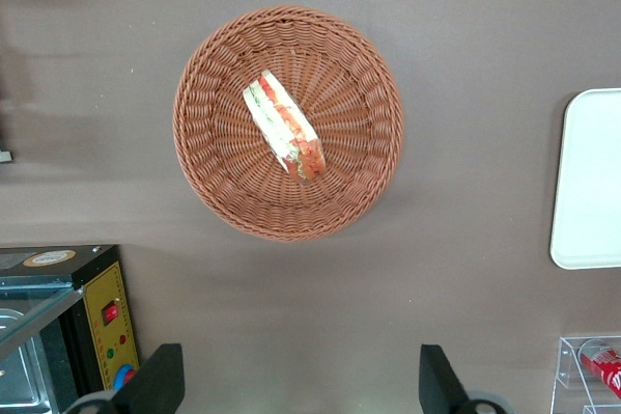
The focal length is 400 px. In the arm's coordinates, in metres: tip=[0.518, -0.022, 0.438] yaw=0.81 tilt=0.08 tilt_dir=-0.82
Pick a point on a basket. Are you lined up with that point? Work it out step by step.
Basket: at (207, 175)
Going straight down, the gripper lands at: (325, 185)
Error right in the image ≈ -0.159 m
Error up in the image ≈ 0.020 m
Image right, in the arm's axes = (cos(yaw), sin(yaw)) = (cos(0.81), sin(0.81)) = (0.689, 0.724)
Image up, in the arm's axes = (-sin(yaw), cos(yaw)) = (-0.724, 0.689)
Move = error right * image right + error up * image up = -0.159 * (0.689, 0.724) + 0.020 * (-0.724, 0.689) = (-0.124, -0.101) m
Goal = tip + move = (0.518, -0.022) + (-0.124, -0.101) = (0.394, -0.123) m
Distance to move = sqrt((-0.124)^2 + (-0.101)^2) = 0.160 m
Lined up (within 0.02 m)? 0.160 >= 0.02, so no
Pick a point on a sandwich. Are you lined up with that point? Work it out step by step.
Sandwich: at (283, 126)
Going straight down, the gripper lands at: (325, 185)
Error right in the image ≈ -0.045 m
Error up in the image ≈ 0.085 m
Image right, in the arm's axes = (cos(yaw), sin(yaw)) = (cos(0.81), sin(0.81)) = (0.689, 0.724)
Image up, in the arm's axes = (-sin(yaw), cos(yaw)) = (-0.724, 0.689)
Move = error right * image right + error up * image up = -0.045 * (0.689, 0.724) + 0.085 * (-0.724, 0.689) = (-0.093, 0.026) m
Goal = tip + move = (0.518, -0.022) + (-0.093, 0.026) = (0.425, 0.004) m
Distance to move = sqrt((-0.093)^2 + 0.026^2) = 0.097 m
Lined up (within 0.02 m)? 0.097 >= 0.02, so no
